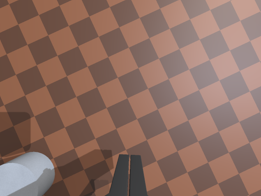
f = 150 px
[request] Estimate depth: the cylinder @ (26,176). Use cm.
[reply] 12.3 cm
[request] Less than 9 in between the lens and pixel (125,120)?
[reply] yep
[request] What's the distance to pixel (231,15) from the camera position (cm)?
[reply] 15.6 cm
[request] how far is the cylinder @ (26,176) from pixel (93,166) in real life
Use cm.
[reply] 5.6 cm
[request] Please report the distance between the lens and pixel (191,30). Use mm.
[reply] 155 mm
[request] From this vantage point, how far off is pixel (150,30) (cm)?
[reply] 15.5 cm
